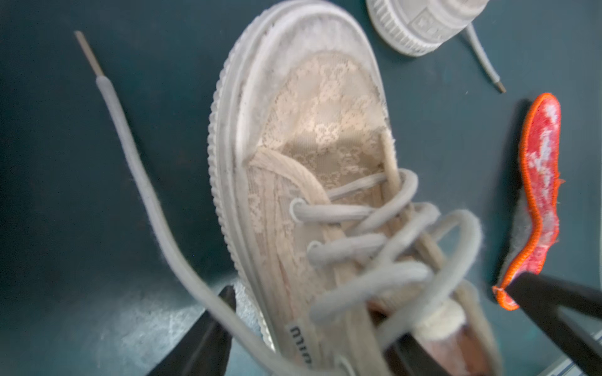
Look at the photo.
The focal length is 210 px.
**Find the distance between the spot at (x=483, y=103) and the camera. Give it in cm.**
about 20.9 cm

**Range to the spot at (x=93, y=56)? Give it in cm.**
about 9.7 cm

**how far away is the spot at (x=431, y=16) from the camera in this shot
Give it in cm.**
about 13.4 cm

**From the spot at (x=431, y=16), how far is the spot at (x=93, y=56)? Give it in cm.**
about 18.9 cm

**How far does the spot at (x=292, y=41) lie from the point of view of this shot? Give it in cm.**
about 9.0 cm

